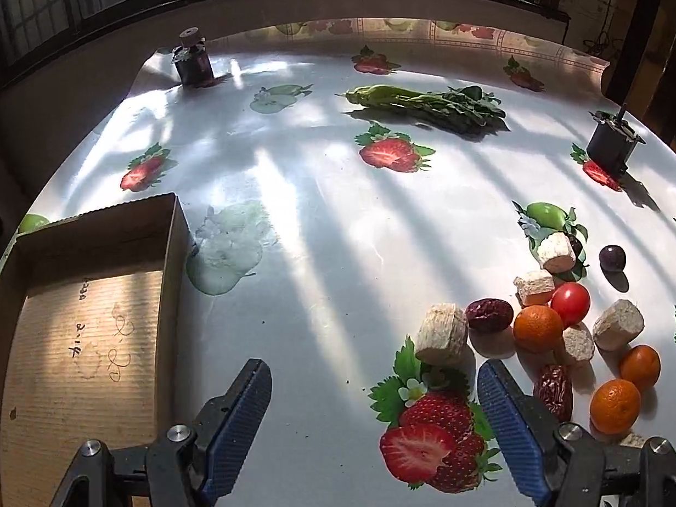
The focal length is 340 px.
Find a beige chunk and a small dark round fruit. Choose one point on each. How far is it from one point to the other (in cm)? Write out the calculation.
Beige chunk: pixel (621, 322), depth ≈ 18.0 cm
Small dark round fruit: pixel (487, 315), depth ≈ 19.3 cm
Difference across the image ≈ 9.9 cm
Depth difference = 19.3 − 18.0 = 1.3 cm
Total distance = √(difference across the image² + depth difference²) = √(9.9² + 1.3²) = 10.0 cm
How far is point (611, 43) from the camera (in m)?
0.89
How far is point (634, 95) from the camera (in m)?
0.89
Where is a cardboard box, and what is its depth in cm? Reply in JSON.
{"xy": [91, 300], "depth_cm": 19.1}
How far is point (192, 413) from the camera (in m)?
0.16
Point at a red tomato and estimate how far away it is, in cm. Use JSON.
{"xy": [569, 300], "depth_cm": 19.4}
